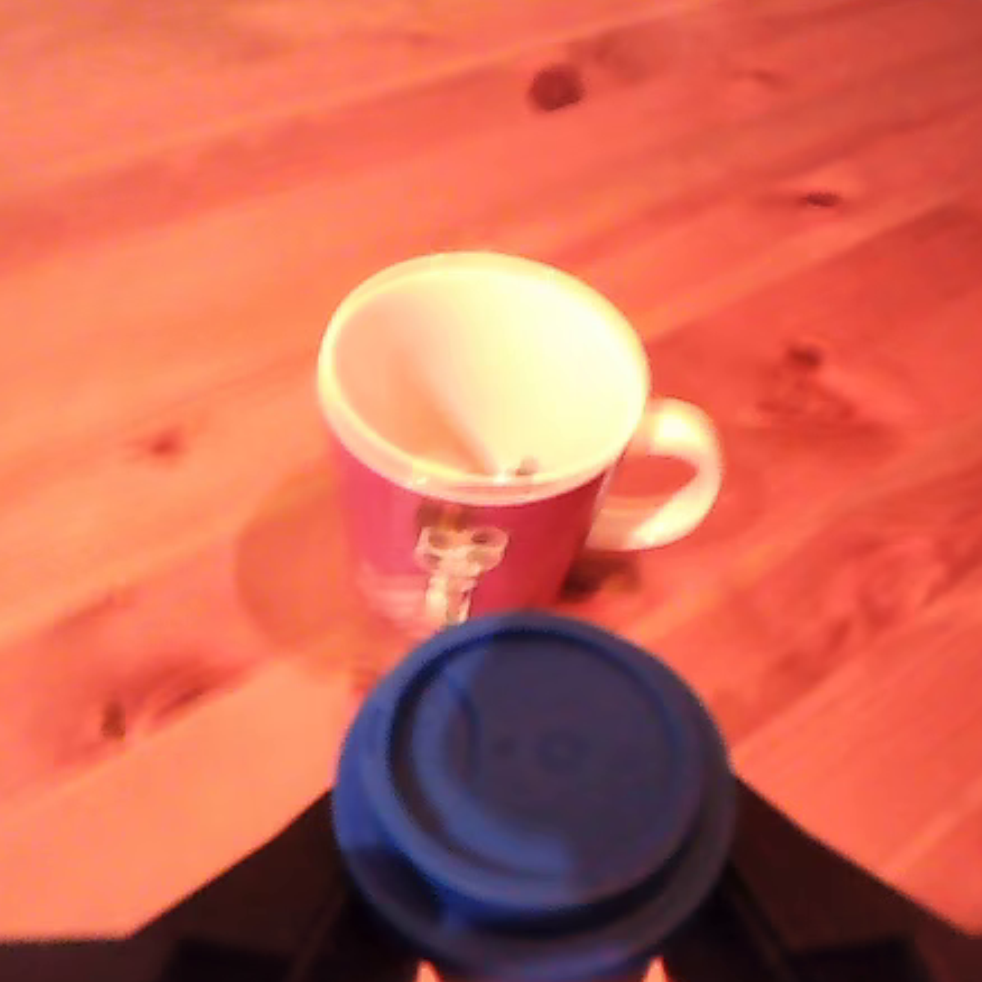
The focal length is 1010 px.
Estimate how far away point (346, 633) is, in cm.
31.1
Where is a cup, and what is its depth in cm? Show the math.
Pixel: (532, 806)
Endpoints: (399, 663), (660, 944)
Apparent size = sqrt((660 - 399)^2 + (944 - 663)^2) = 384 px
True size ≈ 3.2 cm
Depth = focal length * true size / apparent size = 1010 * 3.2 / 384 = 8.4 cm
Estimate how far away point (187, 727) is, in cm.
28.8
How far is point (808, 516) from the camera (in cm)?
35.9
